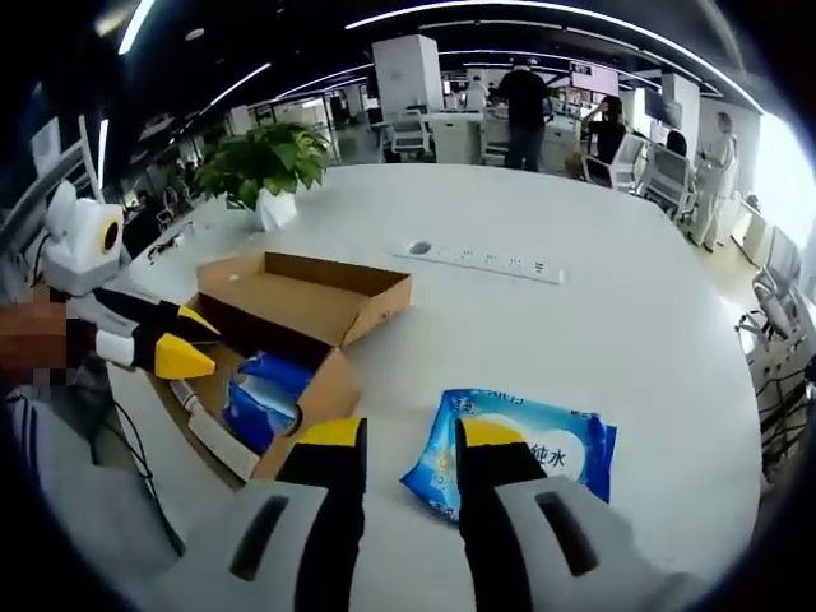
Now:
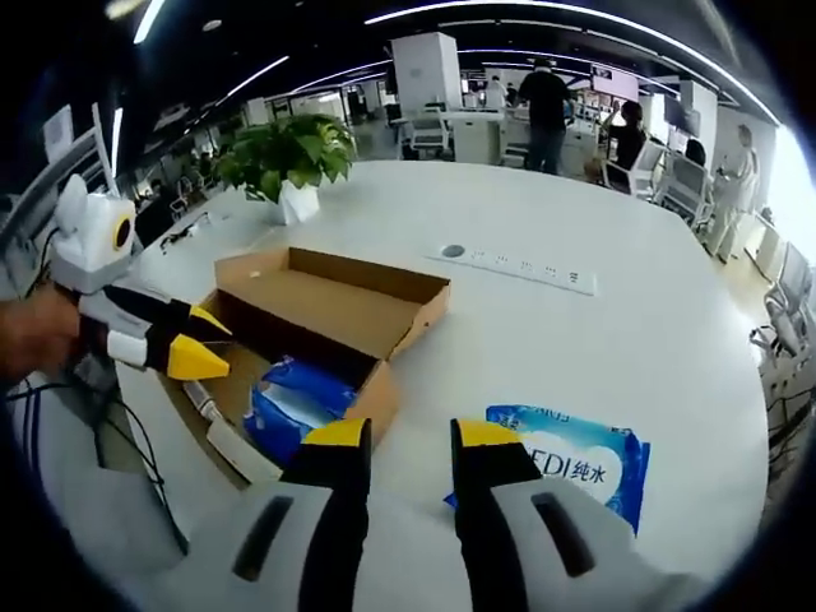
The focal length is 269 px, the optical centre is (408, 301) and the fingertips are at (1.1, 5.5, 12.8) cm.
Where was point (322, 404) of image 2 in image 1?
[287, 390]
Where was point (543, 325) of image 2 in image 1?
[506, 314]
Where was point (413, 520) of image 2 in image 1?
[387, 510]
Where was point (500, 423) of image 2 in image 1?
[453, 407]
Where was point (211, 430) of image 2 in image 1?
[192, 420]
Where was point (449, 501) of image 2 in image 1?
[405, 483]
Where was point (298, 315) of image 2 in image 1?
[271, 313]
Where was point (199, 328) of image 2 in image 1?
[187, 328]
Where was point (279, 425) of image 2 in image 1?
[250, 411]
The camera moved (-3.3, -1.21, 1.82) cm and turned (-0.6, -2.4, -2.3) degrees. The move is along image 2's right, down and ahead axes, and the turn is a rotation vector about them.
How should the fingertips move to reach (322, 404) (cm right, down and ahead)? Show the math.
In image 1: (287, 390)
Lens distortion: too large to triangulate
Estimated depth ~ 22.0 cm
Right of the camera ~ -7.7 cm
Down from the camera ~ 9.3 cm
From the fingertips = (right, down, depth) - fingertips = (-7.7, 9.3, 22.0) - (1.1, 5.5, 12.8) = (-8.8, 3.8, 9.2) cm
Between the fingers? no
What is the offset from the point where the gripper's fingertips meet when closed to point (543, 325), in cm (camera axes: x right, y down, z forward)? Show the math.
In image 1: (506, 314)
Lens distortion: too large to triangulate
Estimated depth ~ 31.7 cm
Right of the camera ~ 17.5 cm
Down from the camera ~ 3.2 cm
From the fingertips = (right, down, depth) - fingertips = (17.5, 3.2, 31.7) - (1.1, 5.5, 12.8) = (16.4, -2.3, 18.9) cm
Between the fingers? no
